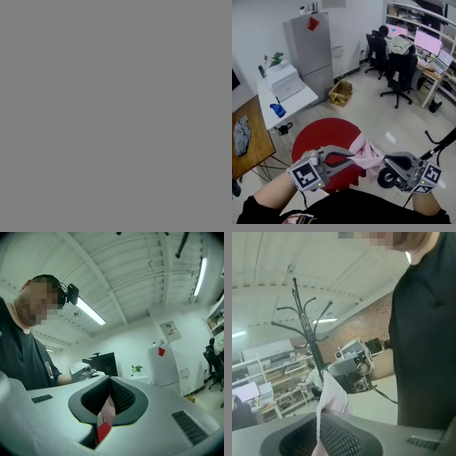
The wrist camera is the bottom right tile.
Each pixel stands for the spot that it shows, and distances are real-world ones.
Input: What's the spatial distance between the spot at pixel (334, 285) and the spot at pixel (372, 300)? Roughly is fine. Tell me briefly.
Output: approx 158cm
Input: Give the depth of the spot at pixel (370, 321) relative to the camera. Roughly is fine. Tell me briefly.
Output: 371cm from the camera.
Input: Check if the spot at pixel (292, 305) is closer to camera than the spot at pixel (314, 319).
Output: Yes
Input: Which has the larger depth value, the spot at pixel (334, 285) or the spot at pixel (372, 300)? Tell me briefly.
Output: That's the spot at pixel (372, 300).
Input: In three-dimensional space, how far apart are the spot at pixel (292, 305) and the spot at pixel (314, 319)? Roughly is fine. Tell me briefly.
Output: Best guess: 135cm.
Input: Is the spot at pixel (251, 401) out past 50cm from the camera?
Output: Yes
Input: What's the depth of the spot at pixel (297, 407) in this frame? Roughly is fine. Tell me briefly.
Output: I'd say 226cm.
